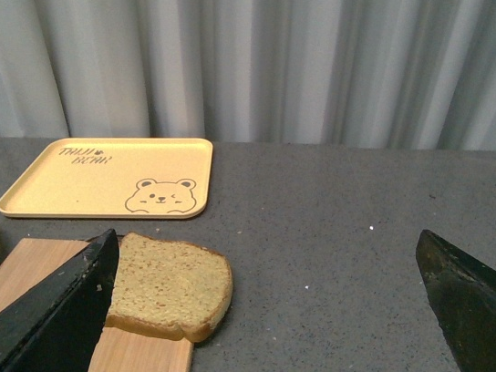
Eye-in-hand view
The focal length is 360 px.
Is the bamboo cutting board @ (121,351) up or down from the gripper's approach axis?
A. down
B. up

A. down

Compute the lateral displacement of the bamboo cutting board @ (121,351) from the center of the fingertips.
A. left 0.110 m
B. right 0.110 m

A. left 0.110 m

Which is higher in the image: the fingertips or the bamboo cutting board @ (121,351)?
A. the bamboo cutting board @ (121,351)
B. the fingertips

B. the fingertips

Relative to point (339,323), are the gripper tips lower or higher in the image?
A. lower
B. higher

B. higher

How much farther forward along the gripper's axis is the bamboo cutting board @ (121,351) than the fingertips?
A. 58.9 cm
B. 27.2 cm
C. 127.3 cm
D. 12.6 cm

D. 12.6 cm

